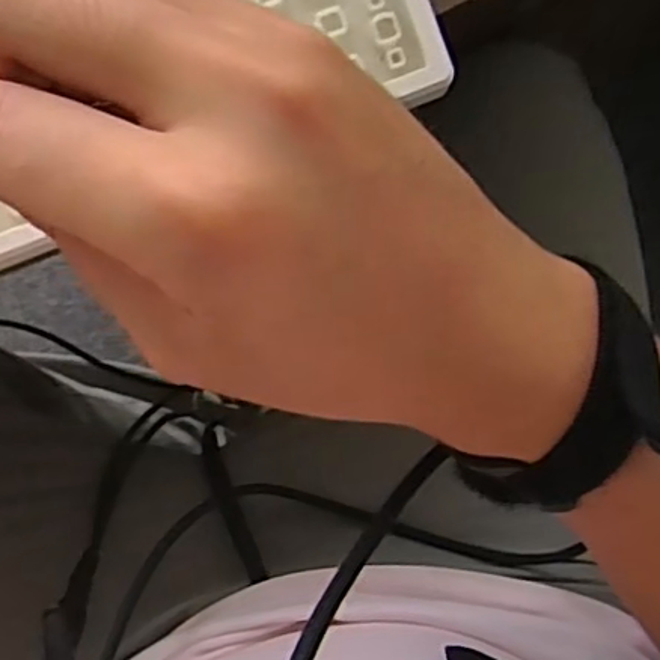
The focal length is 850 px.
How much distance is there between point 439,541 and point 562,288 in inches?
11.56

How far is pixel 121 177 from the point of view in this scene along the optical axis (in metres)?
0.154

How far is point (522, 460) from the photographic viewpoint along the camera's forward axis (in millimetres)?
224

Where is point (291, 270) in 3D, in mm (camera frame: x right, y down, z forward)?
(-8, -11, 165)

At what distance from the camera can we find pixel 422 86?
34.3 cm

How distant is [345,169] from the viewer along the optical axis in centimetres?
17.0

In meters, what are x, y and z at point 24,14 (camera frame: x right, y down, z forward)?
(-0.058, -0.059, 0.162)

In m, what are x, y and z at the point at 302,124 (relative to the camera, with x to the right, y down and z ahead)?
(-0.005, -0.038, 0.161)

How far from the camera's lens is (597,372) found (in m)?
0.221

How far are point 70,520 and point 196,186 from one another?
16.30 inches

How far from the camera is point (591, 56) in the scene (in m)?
1.561

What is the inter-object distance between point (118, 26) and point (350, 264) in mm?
63

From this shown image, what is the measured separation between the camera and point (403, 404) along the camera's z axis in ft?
0.692

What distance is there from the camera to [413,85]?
34.3cm

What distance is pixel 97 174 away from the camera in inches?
6.10
